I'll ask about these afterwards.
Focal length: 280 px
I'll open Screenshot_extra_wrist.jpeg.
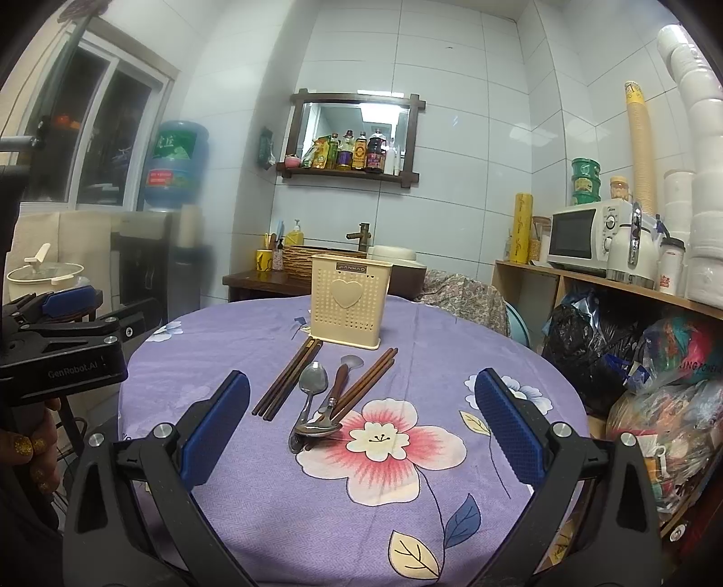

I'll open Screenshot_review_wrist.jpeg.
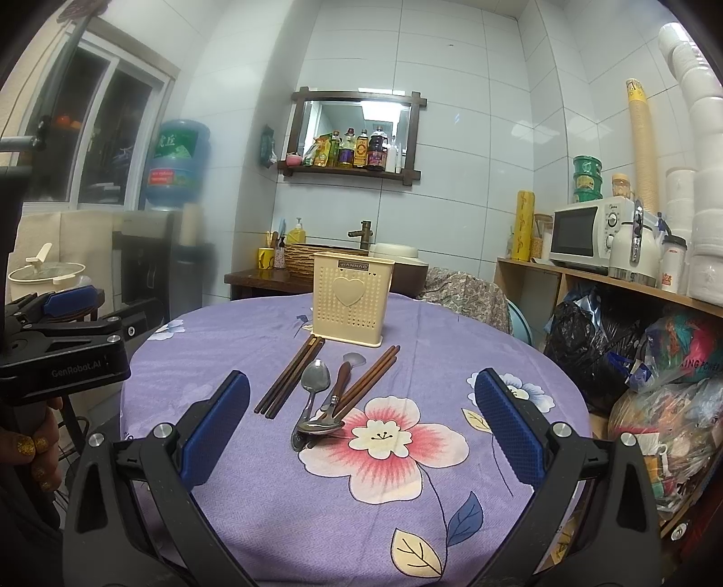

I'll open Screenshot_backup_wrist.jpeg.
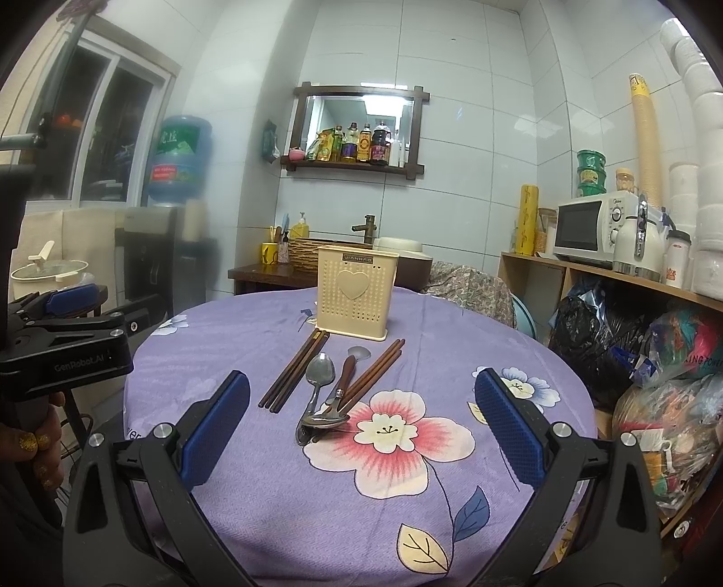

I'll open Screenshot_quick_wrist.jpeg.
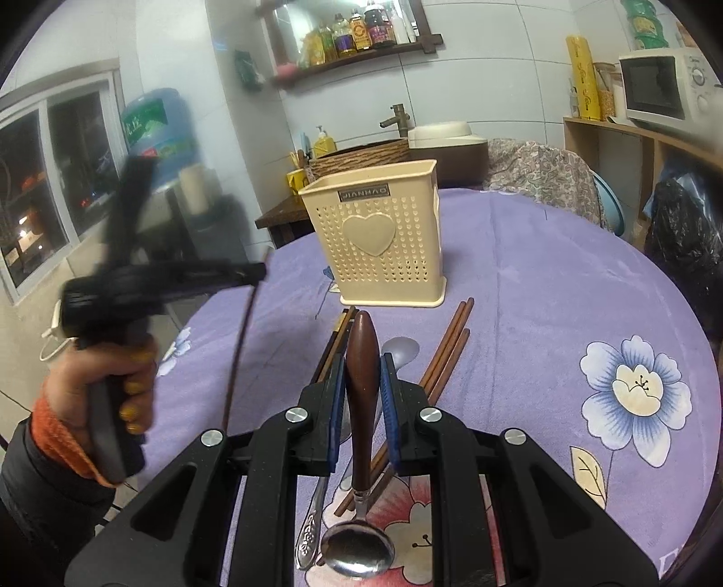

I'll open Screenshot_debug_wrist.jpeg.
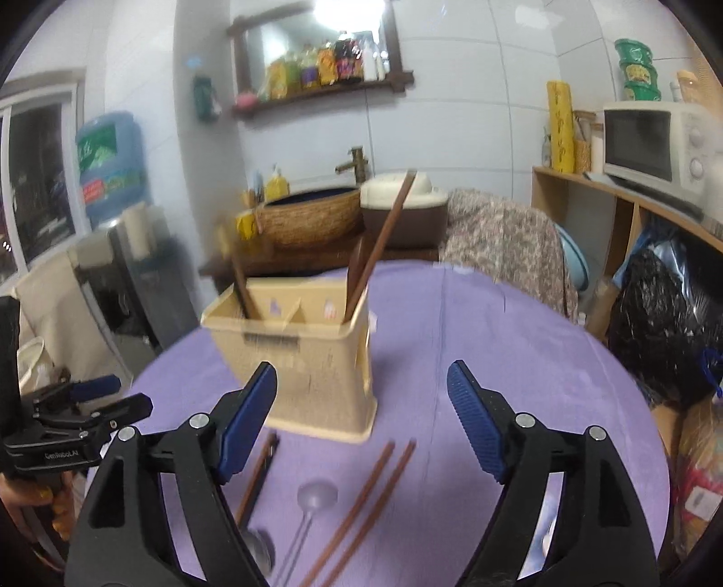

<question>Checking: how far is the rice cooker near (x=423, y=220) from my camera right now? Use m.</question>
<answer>roughly 0.67 m</answer>
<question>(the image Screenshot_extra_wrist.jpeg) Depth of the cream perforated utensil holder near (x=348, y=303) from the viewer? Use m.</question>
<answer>roughly 0.49 m</answer>
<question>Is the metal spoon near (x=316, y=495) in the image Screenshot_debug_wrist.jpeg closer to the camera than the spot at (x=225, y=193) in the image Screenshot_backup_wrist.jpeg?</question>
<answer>yep</answer>
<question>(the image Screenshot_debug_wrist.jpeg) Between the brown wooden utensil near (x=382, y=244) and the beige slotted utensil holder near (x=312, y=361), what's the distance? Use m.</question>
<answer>roughly 0.11 m</answer>
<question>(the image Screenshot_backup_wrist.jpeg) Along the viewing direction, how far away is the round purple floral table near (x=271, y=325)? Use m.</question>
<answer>roughly 0.50 m</answer>
